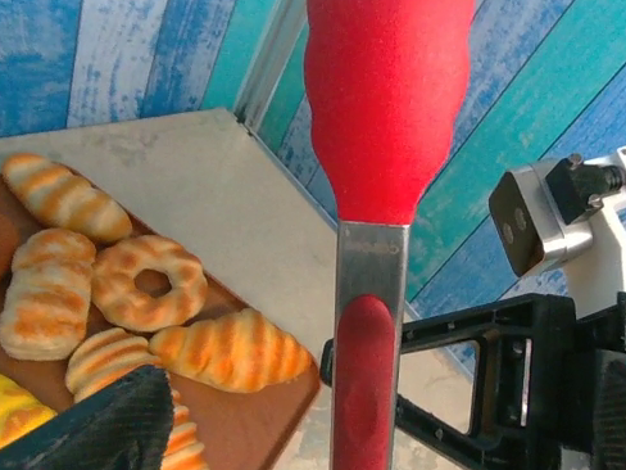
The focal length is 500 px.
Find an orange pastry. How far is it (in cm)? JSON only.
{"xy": [234, 352], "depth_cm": 44.7}
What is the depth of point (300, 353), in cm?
49.8
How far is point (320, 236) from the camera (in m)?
0.672
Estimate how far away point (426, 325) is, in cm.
18.1
